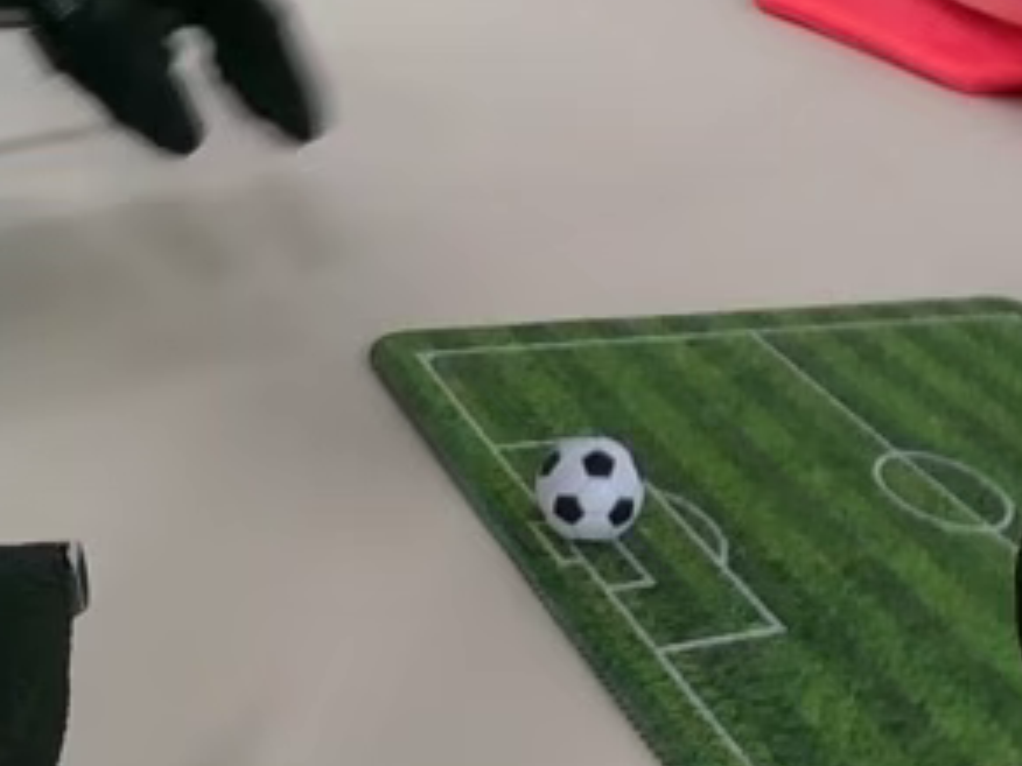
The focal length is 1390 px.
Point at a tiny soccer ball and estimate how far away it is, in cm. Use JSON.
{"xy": [586, 480], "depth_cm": 28.8}
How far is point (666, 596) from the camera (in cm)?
28.2
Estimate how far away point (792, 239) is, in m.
0.48
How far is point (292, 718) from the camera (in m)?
0.24
